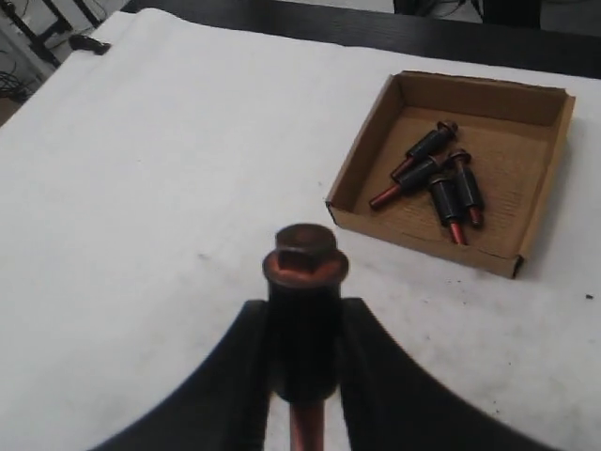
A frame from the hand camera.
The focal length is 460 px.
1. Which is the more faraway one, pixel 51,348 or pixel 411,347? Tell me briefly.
Pixel 51,348 is further away.
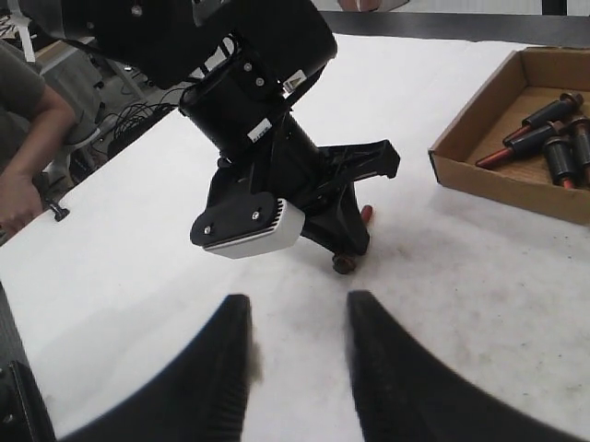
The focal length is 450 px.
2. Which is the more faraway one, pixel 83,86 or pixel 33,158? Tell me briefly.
Pixel 83,86 is further away.
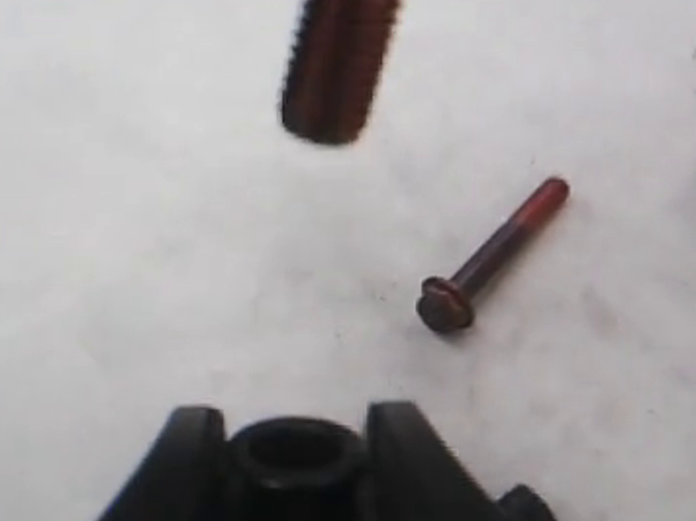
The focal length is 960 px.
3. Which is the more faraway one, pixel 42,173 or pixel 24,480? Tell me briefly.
Pixel 42,173 is further away.
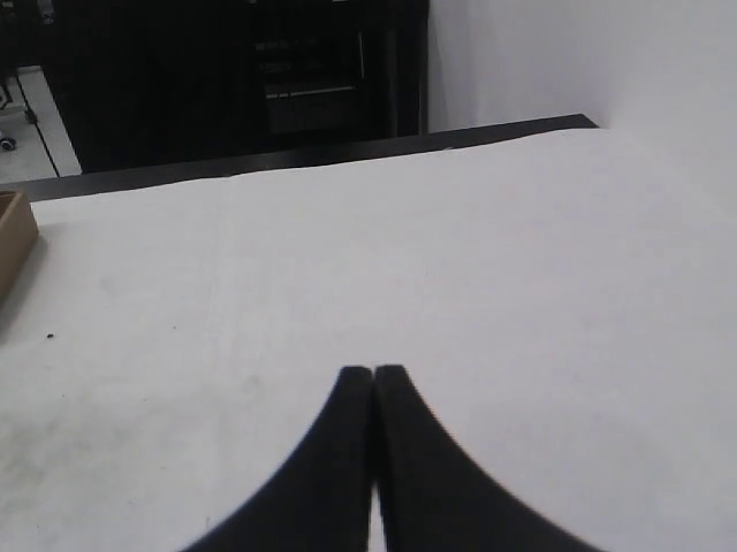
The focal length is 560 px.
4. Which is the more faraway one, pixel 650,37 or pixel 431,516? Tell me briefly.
Pixel 650,37 is further away.
